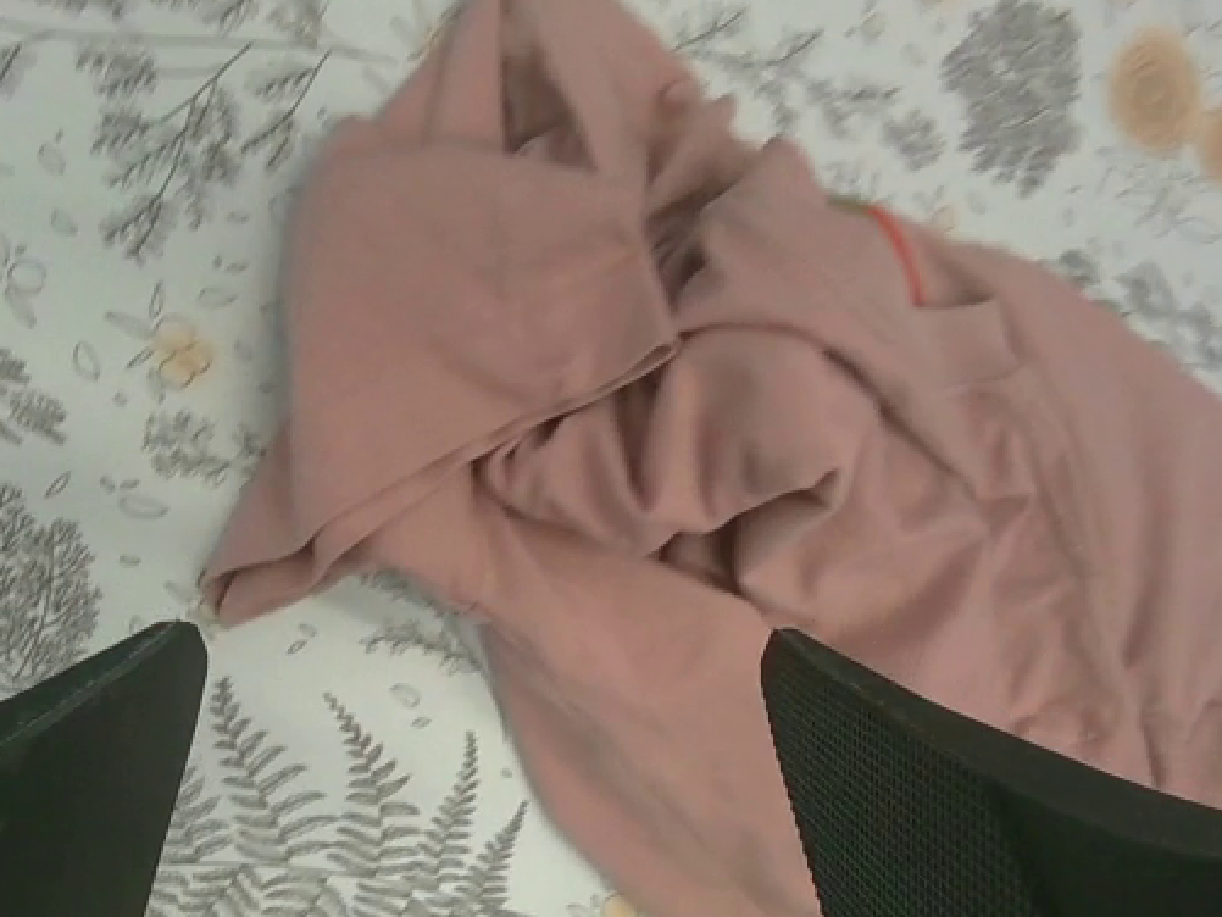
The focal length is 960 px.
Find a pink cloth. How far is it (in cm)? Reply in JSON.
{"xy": [625, 391], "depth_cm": 23.7}
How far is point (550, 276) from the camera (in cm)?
23.1
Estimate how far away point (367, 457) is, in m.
0.23
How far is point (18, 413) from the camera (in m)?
0.23
